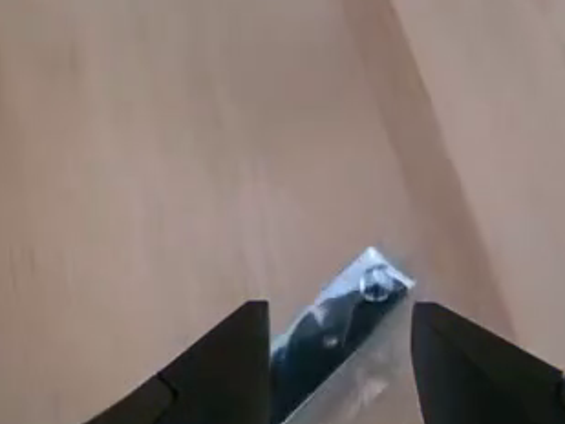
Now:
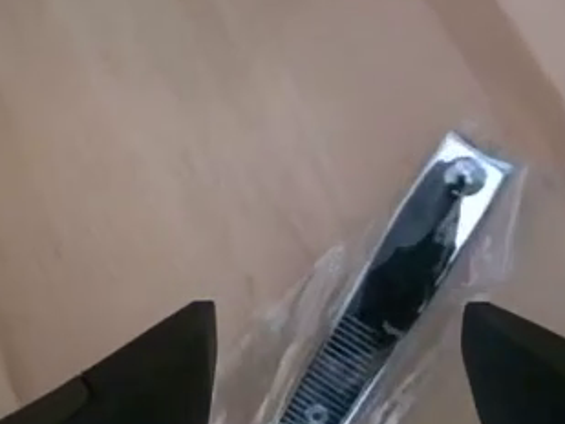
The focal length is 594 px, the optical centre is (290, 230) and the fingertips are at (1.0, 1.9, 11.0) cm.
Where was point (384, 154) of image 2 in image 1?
[318, 249]
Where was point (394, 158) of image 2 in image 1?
[325, 254]
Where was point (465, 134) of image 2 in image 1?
[383, 249]
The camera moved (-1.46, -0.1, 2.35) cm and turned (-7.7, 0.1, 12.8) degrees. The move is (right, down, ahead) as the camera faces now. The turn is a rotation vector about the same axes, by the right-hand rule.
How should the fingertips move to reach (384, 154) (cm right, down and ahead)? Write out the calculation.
In image 1: (318, 249)
Lens distortion: small
Without the rotation = (318, 249) rotated by (7.7, -0.1, -12.8) degrees = (312, 163)
Disparity in x = 312 − 384 = -72 px
Pixels from centre = 312 − 290 = 22 px
Depth = (focal length × move right − pixels from centre × move ahead) / disparity = (594 × (-1.46) − 22 × 2.35) / (-72) = (-867.24 − 51.7) / (-72) = -918.94 / (-72) = 12.8 cm
Right of the camera = (x − centre x) × depth / focal length = (384 − 290) × 12.8 / 594 = 2.0 cm
Down from the camera = (y − centre y) × depth / focal length = (154 − 230) × 12.8 / 594 = -1.6 cm
Offset = (right, down, depth) − fingertips = (2.0, -1.6, 12.8) − (1.0, 1.9, 11.0) = (1.0, -3.5, 1.8) cm
Is that point where the fingertips would close? no
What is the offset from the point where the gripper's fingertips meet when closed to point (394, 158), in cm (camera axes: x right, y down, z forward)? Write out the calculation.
In image 1: (325, 254)
Lens distortion: small
Without the rotation = (325, 254) rotated by (7.7, -0.1, -12.8) degrees = (320, 166)
Disparity in x = 320 − 394 = -74 px
Pixels from centre = 320 − 290 = 30 px
Depth = (focal length × move right − pixels from centre × move ahead) / disparity = (594 × (-1.46) − 30 × 2.35) / (-74) = (-867.24 − 70.5) / (-74) = -937.74 / (-74) = 12.7 cm
Right of the camera = (x − centre x) × depth / focal length = (394 − 290) × 12.7 / 594 = 2.2 cm
Down from the camera = (y − centre y) × depth / focal length = (158 − 230) × 12.7 / 594 = -1.5 cm
Offset = (right, down, depth) − fingertips = (2.2, -1.5, 12.7) − (1.0, 1.9, 11.0) = (1.2, -3.4, 1.7) cm
Is that point where the fingertips would close? no
